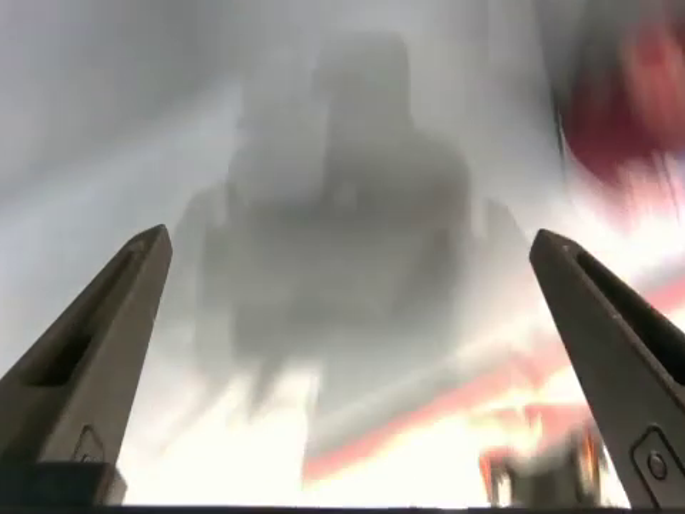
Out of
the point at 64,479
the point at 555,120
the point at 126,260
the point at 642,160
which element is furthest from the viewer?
the point at 555,120

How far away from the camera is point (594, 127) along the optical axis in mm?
155

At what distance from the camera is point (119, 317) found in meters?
0.091

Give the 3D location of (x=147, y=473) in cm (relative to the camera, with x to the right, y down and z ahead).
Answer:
(-6.9, 7.7, 16.1)

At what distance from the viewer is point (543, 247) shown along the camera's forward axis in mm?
123

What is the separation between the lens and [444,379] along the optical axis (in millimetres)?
158

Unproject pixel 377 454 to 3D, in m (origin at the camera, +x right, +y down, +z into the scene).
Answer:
(0.012, 0.067, 0.158)

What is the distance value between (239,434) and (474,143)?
131mm

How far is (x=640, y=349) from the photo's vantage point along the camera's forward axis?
3.32 inches

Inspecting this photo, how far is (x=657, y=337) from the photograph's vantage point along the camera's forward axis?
0.089m

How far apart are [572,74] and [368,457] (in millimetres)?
150

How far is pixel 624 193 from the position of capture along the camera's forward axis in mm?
153

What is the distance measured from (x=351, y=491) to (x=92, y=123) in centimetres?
16.5

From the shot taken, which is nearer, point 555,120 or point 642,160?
point 642,160

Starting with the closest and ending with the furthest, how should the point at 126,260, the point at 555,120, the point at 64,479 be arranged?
the point at 64,479 < the point at 126,260 < the point at 555,120

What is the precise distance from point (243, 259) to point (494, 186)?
0.299 feet

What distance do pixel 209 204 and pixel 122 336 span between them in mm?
84

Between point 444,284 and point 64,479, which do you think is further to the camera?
point 444,284

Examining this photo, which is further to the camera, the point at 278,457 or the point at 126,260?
the point at 278,457

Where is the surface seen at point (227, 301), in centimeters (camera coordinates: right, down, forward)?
(-4.1, 1.6, 16.5)

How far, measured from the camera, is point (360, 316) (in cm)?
16.2

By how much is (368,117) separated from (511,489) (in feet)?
0.458

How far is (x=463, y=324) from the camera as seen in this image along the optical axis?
15.9 cm
